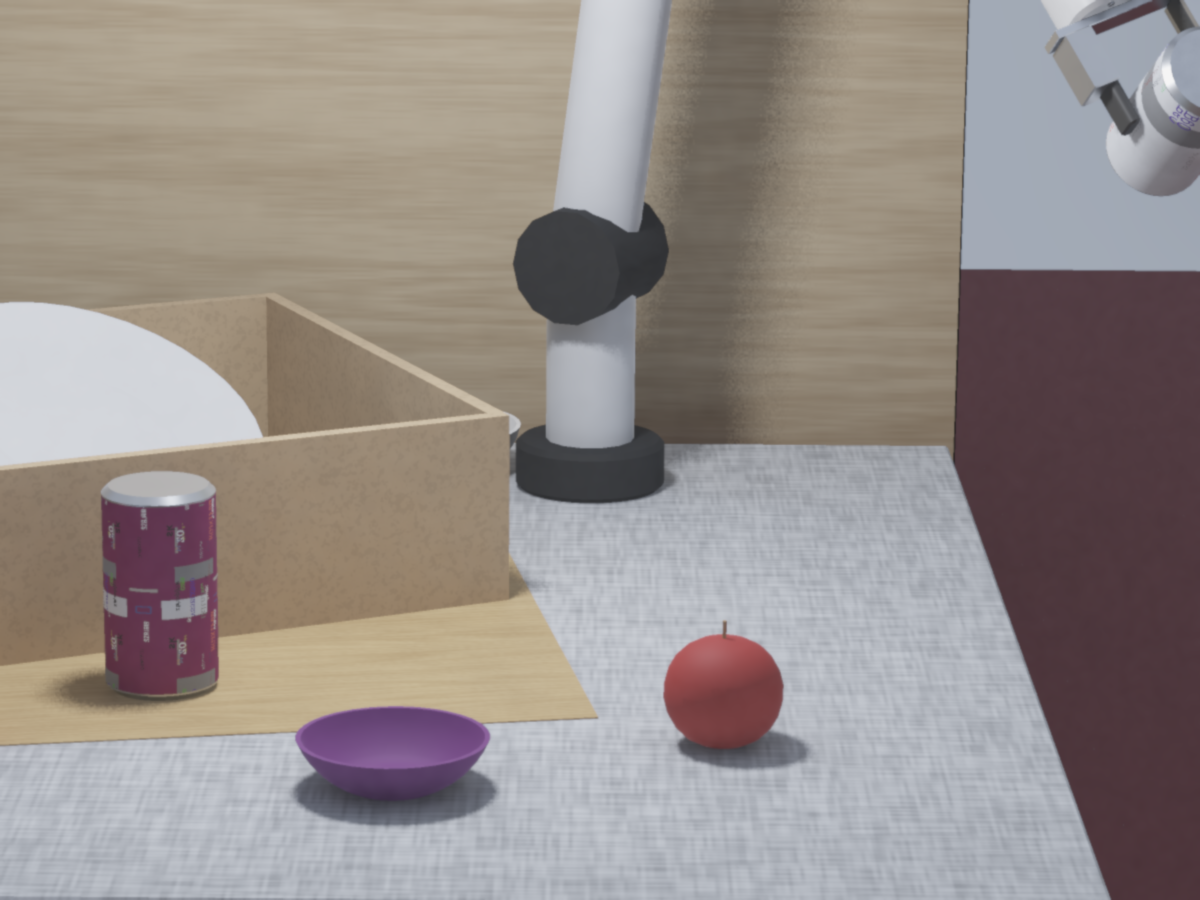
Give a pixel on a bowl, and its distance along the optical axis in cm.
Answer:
(392, 750), 212.8 cm

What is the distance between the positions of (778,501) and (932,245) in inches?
11.36

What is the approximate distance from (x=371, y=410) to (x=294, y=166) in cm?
32.5

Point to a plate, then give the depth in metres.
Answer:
[104,388], 2.533 metres

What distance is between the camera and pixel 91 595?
2.309 m

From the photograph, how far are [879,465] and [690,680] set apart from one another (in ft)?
2.192

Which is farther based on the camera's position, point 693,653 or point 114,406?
point 114,406

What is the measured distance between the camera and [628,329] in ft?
8.761

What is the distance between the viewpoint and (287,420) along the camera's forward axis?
2727 millimetres

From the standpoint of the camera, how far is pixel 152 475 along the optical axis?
7.378ft

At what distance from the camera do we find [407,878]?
1.960 meters

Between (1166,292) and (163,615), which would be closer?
(163,615)

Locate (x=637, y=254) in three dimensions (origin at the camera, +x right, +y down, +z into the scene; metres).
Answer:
(0.026, -0.134, 2.648)

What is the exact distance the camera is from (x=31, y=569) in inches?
90.10

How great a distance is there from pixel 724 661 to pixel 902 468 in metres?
0.659

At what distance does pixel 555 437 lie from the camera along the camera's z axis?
2.687 m

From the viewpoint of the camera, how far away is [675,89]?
283.0 cm

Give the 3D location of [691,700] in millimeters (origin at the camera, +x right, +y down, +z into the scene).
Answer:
(51, 138, 2134)

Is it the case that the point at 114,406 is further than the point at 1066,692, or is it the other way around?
the point at 1066,692
